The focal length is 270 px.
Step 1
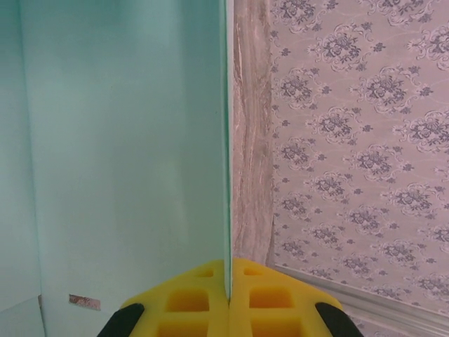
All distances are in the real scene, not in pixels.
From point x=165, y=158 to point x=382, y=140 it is 16.3 inches.
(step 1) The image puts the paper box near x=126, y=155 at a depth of 4.5 inches.
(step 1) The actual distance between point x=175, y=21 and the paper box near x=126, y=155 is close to 2.2 inches.
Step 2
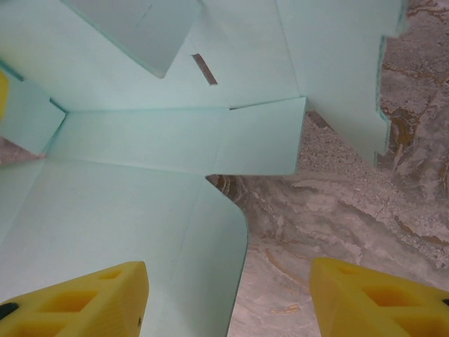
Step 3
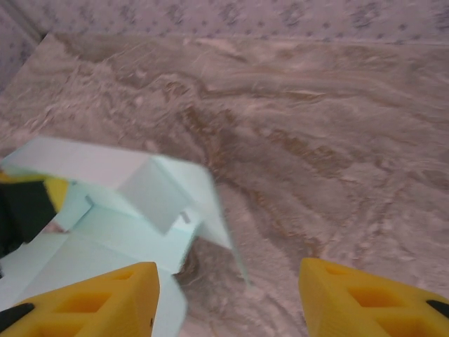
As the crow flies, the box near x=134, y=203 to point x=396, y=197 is 12.3 inches.
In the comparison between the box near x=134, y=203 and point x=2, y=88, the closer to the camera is the box near x=134, y=203.
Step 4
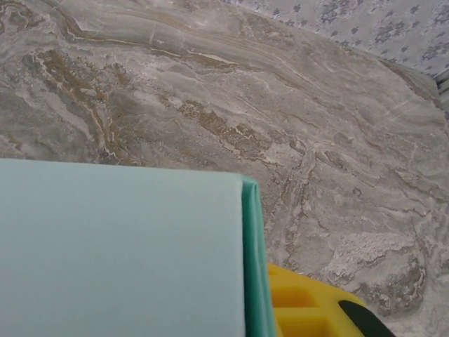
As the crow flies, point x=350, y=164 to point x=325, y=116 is 3.1 inches.
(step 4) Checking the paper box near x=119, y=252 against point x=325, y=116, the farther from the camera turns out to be point x=325, y=116.
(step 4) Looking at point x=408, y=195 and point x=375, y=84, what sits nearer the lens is point x=408, y=195.
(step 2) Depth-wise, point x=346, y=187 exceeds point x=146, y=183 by 3.0 inches.
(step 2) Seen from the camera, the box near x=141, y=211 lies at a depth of 5.5 inches.
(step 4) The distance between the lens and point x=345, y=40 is 19.4 inches.
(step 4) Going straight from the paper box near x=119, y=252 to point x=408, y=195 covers 17.8 inches.
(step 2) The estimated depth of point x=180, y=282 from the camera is 4.6 inches.
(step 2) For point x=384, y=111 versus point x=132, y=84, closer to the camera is point x=132, y=84.
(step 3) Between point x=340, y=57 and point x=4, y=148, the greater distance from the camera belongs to point x=4, y=148.
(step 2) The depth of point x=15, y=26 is 5.4 inches.
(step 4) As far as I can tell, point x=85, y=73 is 11.8 inches from the camera.
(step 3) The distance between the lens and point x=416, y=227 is 12.5 inches.
